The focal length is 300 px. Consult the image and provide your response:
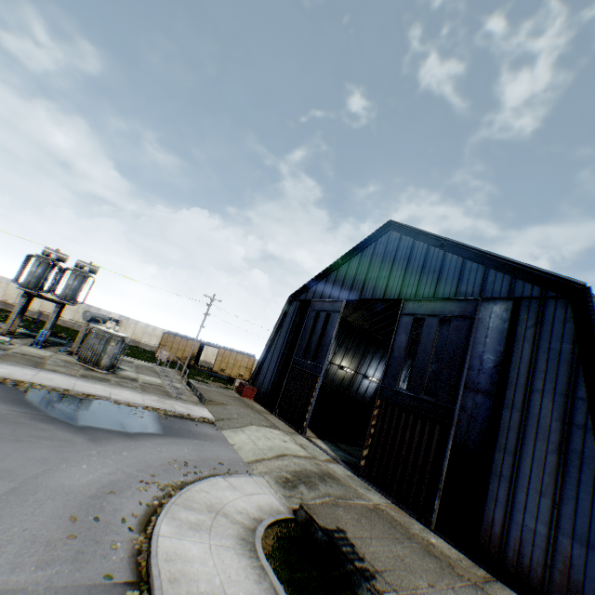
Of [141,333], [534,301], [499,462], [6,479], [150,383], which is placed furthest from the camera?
[141,333]

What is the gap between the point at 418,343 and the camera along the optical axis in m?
16.5

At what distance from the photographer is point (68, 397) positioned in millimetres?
15211

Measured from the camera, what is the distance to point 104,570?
6277mm

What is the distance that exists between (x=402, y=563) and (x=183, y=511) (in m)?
6.82

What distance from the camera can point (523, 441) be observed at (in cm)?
1135

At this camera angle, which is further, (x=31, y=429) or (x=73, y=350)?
(x=73, y=350)

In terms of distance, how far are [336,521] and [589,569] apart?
7585 mm

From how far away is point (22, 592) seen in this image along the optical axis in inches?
209

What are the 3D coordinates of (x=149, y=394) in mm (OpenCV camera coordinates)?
(-10054, 6587, 20172)

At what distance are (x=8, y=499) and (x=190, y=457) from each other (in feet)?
21.7

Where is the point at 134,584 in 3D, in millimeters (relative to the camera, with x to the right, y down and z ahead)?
(-3398, 5973, 6195)

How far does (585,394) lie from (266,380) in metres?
23.1

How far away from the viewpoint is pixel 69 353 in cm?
2389

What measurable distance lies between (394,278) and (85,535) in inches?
744

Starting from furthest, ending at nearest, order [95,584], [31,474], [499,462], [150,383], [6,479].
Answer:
[150,383]
[499,462]
[31,474]
[6,479]
[95,584]

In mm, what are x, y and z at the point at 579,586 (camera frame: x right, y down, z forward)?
(8506, 8702, 8969)

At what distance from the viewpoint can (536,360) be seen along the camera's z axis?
12008mm

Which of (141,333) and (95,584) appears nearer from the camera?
(95,584)

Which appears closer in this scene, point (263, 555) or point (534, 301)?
point (263, 555)

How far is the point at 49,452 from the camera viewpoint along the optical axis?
986cm

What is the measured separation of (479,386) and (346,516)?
312 inches

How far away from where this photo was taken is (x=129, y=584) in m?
6.16
